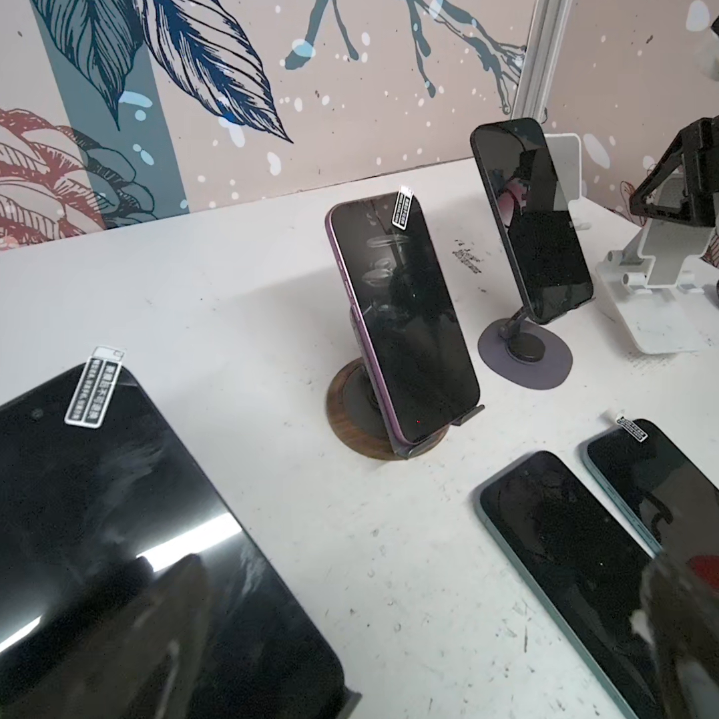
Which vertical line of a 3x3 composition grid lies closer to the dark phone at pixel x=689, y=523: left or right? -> Right.
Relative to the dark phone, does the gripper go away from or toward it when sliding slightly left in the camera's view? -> Away from.
